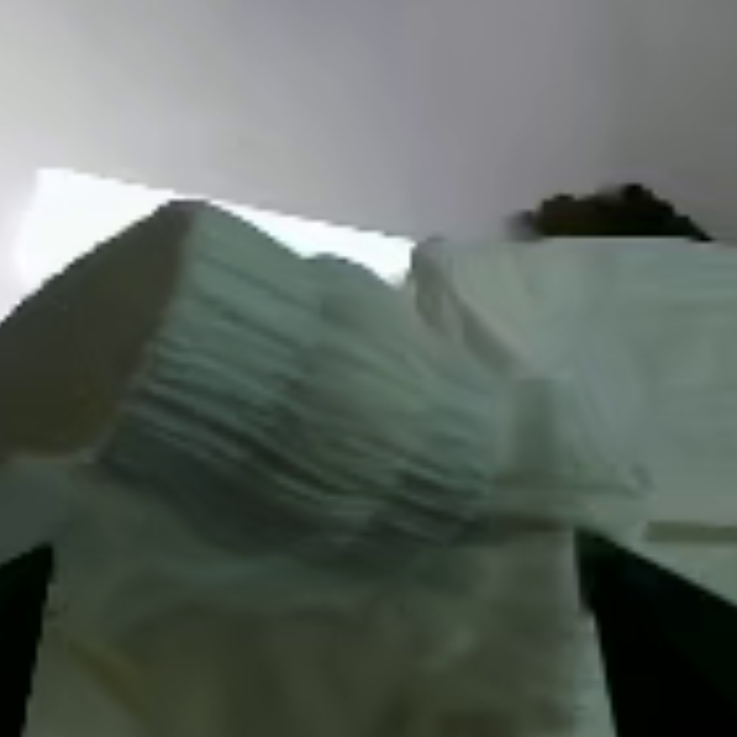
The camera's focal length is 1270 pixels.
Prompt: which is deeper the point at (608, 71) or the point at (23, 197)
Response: The point at (608, 71)

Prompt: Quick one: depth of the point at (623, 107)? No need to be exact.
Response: 0.47 metres

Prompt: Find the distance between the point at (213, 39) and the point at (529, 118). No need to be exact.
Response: 0.12 metres

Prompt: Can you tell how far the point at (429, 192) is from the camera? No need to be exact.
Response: 0.42 metres

